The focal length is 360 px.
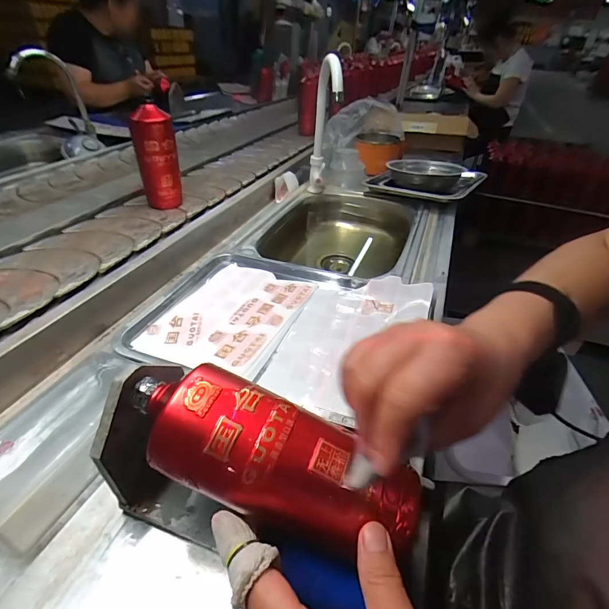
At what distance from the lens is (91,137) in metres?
1.109

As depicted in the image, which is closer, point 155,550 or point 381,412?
point 381,412

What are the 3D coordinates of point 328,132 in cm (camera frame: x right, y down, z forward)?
(7.6, -53.4, 111.3)

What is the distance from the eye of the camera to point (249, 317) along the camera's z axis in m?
0.530

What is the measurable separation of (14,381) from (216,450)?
0.363m

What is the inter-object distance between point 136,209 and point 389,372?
741mm

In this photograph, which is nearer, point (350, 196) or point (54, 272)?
point (54, 272)

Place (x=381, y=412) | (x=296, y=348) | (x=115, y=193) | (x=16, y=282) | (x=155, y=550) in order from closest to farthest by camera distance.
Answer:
(x=381, y=412), (x=155, y=550), (x=296, y=348), (x=16, y=282), (x=115, y=193)

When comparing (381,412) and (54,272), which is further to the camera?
(54,272)

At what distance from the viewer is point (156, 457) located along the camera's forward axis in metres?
0.245

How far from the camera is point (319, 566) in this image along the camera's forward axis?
0.235 m

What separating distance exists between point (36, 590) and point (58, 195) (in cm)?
79.8

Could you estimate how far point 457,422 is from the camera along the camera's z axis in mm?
203

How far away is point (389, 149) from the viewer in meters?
1.063

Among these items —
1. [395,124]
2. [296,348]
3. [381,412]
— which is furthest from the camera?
[395,124]

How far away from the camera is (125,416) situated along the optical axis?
0.903 feet

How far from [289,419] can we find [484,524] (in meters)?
0.237

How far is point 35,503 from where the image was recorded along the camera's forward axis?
290 mm

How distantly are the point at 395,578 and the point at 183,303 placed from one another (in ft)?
1.484

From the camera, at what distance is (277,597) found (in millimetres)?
187

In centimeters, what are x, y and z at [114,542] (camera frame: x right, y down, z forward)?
(-15.7, 19.7, 29.7)

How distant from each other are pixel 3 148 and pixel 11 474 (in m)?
1.316

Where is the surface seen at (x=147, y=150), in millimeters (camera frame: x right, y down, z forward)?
(-307, -300, 700)
